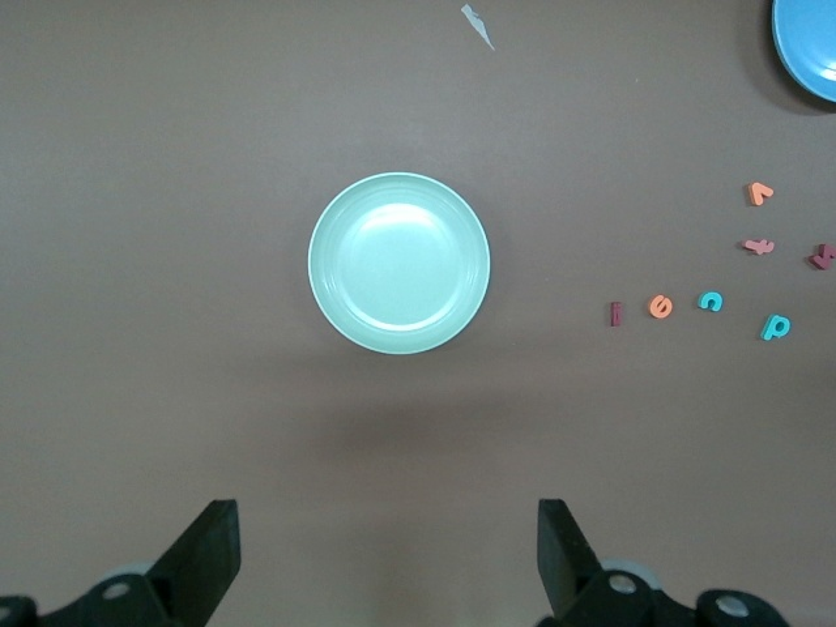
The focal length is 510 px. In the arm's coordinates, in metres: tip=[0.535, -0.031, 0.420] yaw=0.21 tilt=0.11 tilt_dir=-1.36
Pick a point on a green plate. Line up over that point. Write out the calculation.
Green plate: at (399, 282)
Spot straight below the gripper: (412, 302)
Gap right in the image ≈ -0.015 m
Gap up in the image ≈ 0.023 m
Image right, in the arm's axes = (cos(yaw), sin(yaw)) = (cos(0.21), sin(0.21)) = (0.978, 0.208)
Image up, in the arm's axes = (-sin(yaw), cos(yaw)) = (-0.208, 0.978)
Move = gap right × image right + gap up × image up = -0.015 × (0.978, 0.208) + 0.023 × (-0.208, 0.978) = (-0.019, 0.019) m
Goal = tip + move = (0.535, -0.031) + (-0.019, 0.019) = (0.516, -0.012) m
Distance to move = √((-0.019)² + 0.019²) = 0.027 m
Lined up before the move (within 0.02 m)? 0.027 ≥ 0.02, so no
